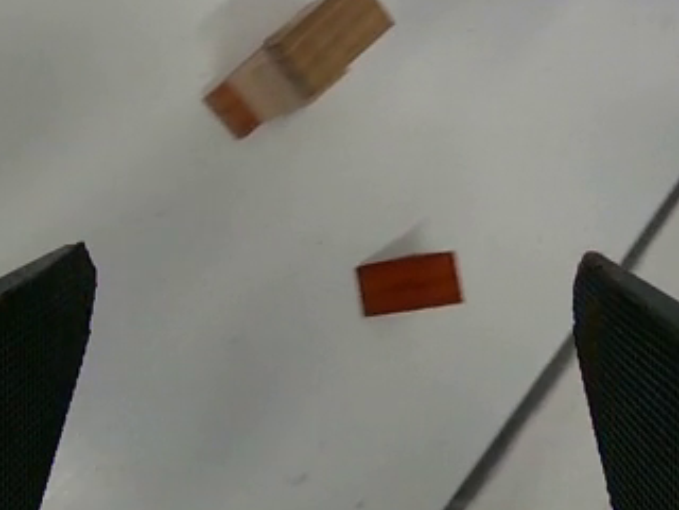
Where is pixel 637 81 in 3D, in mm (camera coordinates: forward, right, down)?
(600, 222, -128)

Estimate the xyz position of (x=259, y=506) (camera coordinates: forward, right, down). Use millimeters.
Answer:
(451, -41, 130)

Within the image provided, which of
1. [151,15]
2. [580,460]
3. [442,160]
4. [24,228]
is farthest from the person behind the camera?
[580,460]

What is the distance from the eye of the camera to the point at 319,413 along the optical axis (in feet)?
1.538

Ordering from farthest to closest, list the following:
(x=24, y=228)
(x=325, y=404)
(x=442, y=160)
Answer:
(x=442, y=160)
(x=325, y=404)
(x=24, y=228)

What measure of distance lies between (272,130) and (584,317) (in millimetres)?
338

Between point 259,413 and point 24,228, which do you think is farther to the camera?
point 259,413

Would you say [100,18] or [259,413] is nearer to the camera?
[100,18]

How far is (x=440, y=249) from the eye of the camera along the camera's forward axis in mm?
510

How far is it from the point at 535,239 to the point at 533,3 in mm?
162

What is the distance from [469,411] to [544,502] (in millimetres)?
80

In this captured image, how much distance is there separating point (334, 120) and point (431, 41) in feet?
0.296

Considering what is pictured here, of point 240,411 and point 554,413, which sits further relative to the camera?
point 554,413

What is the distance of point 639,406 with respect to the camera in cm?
11.3

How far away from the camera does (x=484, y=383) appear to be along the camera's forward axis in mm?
522

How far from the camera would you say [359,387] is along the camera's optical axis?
482mm

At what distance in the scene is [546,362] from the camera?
0.547 meters

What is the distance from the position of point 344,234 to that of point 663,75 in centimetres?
30.3

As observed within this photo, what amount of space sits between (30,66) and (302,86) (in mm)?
135

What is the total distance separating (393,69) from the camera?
0.499m

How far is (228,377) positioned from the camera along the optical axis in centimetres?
44.5

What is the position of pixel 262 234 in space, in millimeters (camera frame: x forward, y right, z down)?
(456, -42, -12)

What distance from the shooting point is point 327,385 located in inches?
18.59
